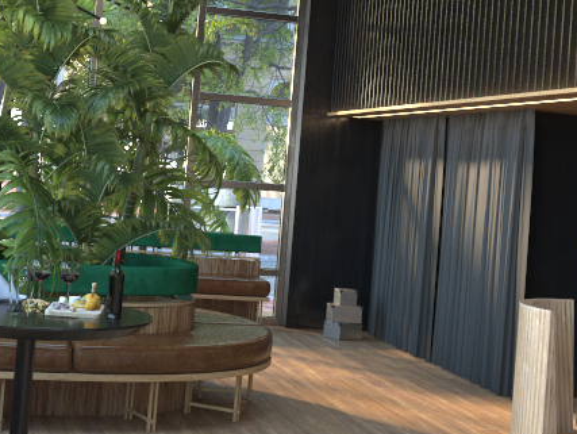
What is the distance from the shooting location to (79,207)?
7134mm

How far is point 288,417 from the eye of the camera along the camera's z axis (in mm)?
7248

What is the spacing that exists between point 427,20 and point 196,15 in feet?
9.51

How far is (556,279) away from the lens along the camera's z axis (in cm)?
869

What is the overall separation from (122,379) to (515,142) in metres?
3.63

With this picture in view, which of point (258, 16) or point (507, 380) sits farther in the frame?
point (258, 16)

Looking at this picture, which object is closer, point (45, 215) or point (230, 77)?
point (45, 215)

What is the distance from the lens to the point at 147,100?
743 centimetres

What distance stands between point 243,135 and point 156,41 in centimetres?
393

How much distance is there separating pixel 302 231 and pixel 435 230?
1.84 metres

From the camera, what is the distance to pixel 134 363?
6.40 m

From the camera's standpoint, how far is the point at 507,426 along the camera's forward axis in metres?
7.50

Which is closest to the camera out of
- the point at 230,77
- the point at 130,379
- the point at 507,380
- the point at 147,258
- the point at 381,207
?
the point at 130,379

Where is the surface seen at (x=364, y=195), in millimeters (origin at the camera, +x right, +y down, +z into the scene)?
(725, -213, 11530)

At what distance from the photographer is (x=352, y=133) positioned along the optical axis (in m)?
11.5

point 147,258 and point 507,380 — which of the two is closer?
point 147,258

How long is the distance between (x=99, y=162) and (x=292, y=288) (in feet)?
15.7

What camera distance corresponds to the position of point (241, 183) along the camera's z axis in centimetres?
1138

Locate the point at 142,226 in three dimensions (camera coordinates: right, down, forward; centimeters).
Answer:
(-89, 5, 736)

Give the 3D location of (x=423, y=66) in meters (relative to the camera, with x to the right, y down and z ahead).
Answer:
(1.03, -1.15, 9.14)

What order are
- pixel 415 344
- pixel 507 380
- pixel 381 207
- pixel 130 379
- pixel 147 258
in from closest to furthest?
pixel 130 379 → pixel 147 258 → pixel 507 380 → pixel 415 344 → pixel 381 207

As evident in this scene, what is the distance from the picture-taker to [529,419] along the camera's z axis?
11.3ft

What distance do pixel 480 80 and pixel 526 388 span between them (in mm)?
4980
